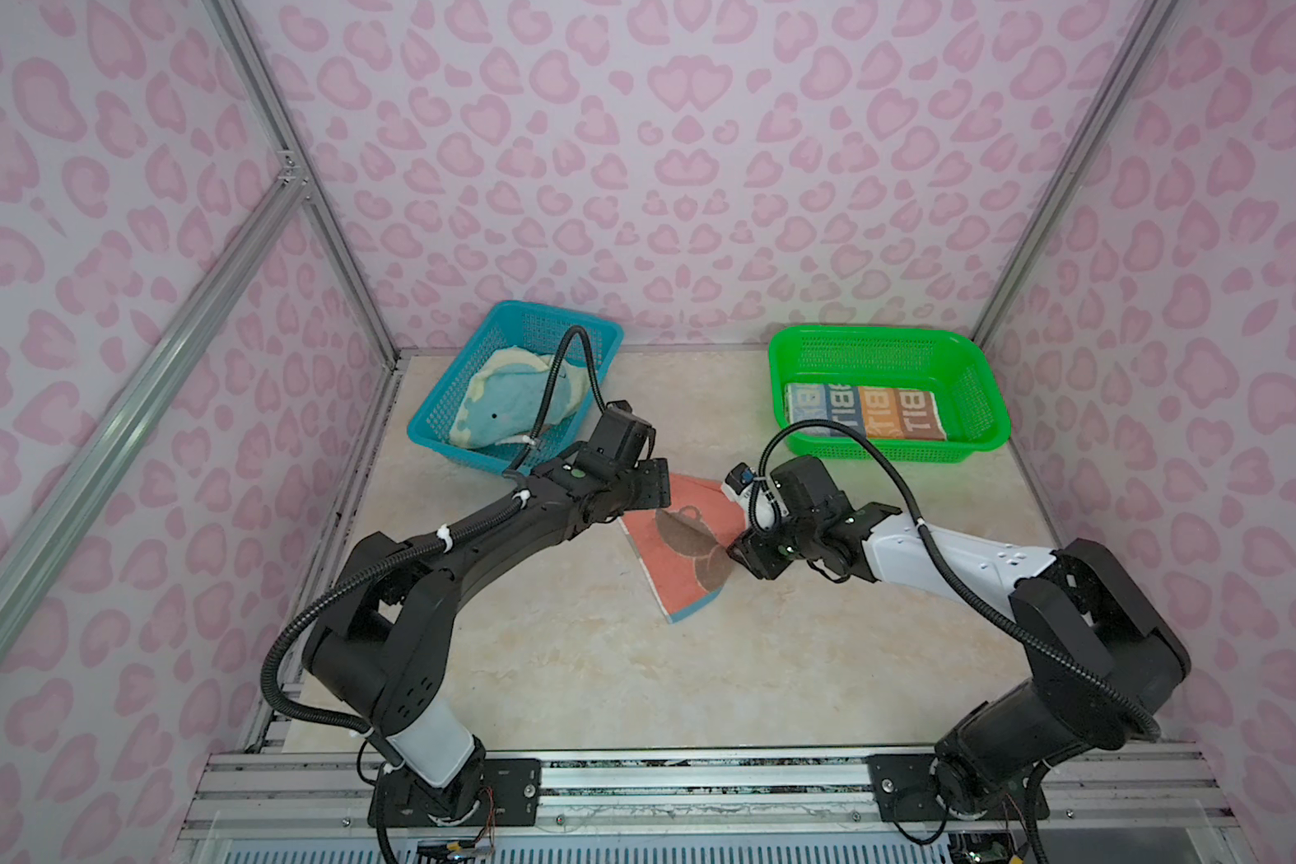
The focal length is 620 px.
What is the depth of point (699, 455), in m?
1.072
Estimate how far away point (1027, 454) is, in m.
1.122
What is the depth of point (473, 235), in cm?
107.1
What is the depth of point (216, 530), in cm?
80.1
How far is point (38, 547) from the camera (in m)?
0.533
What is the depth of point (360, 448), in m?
1.146
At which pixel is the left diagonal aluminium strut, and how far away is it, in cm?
(33, 545), 53.5 cm
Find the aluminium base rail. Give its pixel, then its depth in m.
(249, 789), 0.760 m
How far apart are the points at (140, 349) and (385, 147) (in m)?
0.452
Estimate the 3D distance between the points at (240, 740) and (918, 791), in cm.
88.4
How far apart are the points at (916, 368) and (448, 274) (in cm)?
89.1
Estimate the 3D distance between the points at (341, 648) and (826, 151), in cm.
91.8
